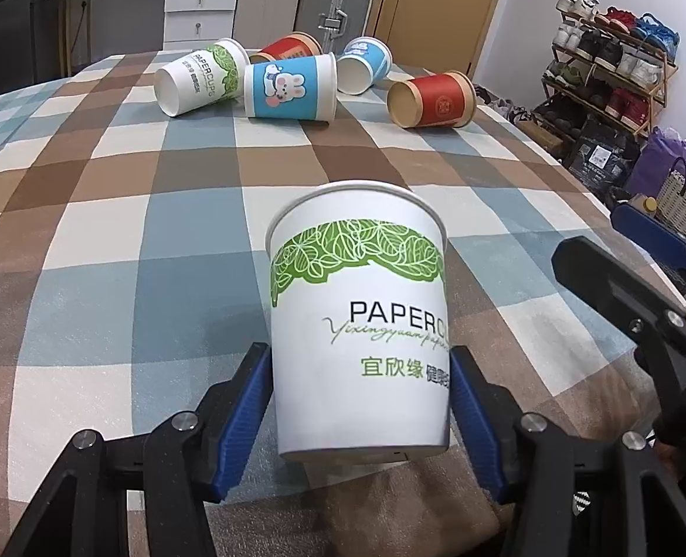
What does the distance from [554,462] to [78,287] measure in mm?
212

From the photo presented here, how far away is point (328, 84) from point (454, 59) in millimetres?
2589

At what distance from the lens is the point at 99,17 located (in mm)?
1268

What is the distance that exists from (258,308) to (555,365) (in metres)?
0.167

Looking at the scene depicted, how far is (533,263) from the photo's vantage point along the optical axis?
0.242 metres

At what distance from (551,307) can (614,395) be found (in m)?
0.075

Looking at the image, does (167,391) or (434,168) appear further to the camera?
(434,168)

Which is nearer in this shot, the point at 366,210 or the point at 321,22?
the point at 366,210

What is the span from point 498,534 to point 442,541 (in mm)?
28

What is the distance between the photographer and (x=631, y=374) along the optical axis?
0.180m

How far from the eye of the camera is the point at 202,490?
0.065 meters

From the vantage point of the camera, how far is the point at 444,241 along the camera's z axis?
133 millimetres

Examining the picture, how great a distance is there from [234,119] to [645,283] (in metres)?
0.346

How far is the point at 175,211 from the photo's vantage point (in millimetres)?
210

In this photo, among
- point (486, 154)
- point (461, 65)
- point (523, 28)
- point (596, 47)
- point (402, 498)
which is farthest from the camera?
point (461, 65)

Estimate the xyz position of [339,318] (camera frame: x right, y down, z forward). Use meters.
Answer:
(-0.001, 0.011, 0.099)

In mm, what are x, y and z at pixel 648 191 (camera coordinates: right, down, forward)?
(1281, -344, 1073)

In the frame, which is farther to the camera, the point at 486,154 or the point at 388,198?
the point at 486,154

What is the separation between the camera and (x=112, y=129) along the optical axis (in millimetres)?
273

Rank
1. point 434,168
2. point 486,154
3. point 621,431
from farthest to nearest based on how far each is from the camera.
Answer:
point 486,154, point 434,168, point 621,431

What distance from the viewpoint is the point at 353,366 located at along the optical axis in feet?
0.301

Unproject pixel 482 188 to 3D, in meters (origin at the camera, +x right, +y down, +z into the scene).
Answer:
(0.129, -0.082, 0.308)

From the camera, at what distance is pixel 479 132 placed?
16.88 inches
